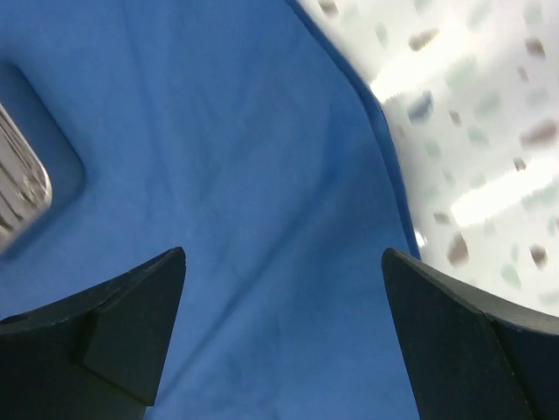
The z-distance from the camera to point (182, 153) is 29 centimetres.
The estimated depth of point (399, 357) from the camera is 27 centimetres.
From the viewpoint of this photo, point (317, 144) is 25 centimetres away.
